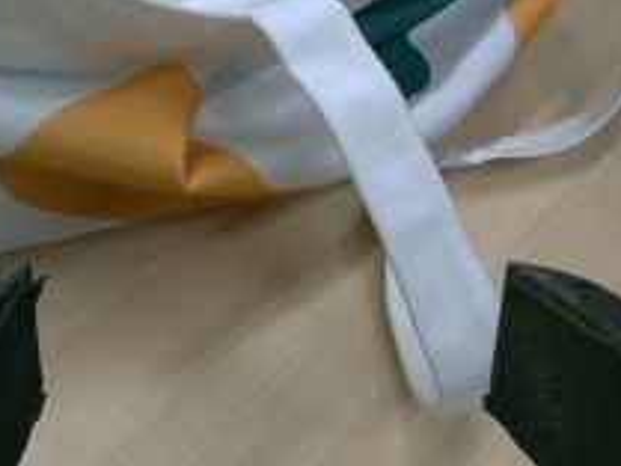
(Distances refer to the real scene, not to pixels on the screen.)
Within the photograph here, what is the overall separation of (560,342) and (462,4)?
0.201m

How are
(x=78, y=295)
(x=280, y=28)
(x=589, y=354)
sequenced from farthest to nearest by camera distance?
(x=78, y=295) → (x=280, y=28) → (x=589, y=354)

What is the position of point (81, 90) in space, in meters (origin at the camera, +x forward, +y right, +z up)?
(0.160, -0.059, 0.037)

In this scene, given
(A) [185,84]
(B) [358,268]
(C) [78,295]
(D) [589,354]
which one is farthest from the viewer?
(B) [358,268]

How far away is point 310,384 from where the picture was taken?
202 mm

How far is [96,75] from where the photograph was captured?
0.162 meters

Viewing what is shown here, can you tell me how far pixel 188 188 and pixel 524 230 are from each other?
0.528 feet

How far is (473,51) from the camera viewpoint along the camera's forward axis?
0.257 meters

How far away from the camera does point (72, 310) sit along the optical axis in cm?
19.5

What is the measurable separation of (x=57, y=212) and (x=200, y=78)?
62 millimetres

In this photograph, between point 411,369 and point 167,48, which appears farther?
point 411,369

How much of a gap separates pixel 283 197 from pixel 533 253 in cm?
10.0

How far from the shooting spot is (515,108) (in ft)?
1.079

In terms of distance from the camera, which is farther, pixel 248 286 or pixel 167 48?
pixel 248 286

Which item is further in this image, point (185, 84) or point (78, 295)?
point (78, 295)

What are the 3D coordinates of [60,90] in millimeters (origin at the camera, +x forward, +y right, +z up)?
(158, -63, 36)

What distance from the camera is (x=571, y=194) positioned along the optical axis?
0.297 metres

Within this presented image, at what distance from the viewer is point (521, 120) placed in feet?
1.063

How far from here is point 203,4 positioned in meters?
0.168

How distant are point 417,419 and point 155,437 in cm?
8.1

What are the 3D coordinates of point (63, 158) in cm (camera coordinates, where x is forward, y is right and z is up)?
(15.7, -6.2, 1.9)

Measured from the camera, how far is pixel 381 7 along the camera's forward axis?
0.232 metres

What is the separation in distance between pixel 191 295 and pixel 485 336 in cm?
9.4
